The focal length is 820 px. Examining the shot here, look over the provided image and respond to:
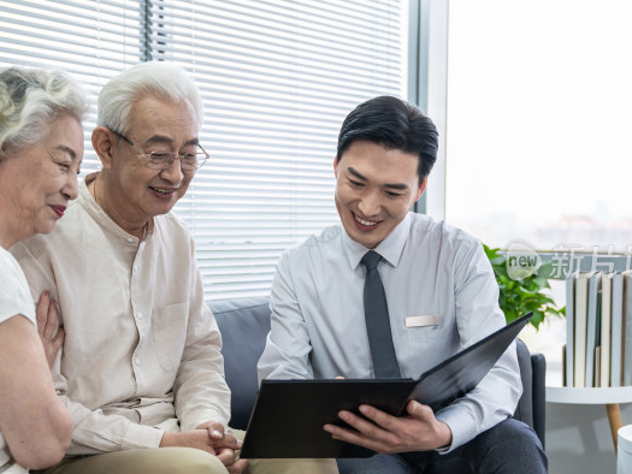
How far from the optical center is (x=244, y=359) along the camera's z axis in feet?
7.41

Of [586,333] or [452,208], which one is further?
[452,208]

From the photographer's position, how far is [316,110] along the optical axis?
3256 millimetres

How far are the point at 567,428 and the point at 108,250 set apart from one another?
208 centimetres

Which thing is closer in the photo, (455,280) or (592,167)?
(455,280)

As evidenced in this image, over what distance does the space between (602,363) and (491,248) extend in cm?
76

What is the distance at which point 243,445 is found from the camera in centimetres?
152

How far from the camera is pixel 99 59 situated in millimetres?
2471

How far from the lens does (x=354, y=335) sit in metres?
2.04

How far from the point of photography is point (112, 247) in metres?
1.77

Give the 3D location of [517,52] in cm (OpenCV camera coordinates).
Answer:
(84, -78, 348)

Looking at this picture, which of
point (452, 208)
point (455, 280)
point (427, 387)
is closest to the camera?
point (427, 387)

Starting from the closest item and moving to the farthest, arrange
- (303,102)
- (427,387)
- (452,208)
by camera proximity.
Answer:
(427,387) < (303,102) < (452,208)

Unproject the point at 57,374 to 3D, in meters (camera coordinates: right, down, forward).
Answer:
(-0.53, 0.28, 1.65)

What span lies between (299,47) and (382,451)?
75.2 inches

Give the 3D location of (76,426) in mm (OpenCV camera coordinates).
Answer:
(-471, 373, 1582)

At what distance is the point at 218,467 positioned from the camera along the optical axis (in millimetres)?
1502

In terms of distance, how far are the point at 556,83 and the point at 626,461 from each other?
1.64 meters

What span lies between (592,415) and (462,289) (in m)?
1.33

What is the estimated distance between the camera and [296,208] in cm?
319

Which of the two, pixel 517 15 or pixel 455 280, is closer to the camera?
pixel 455 280

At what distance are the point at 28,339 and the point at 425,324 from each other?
1.08m

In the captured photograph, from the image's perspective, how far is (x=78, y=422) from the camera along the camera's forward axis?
159cm
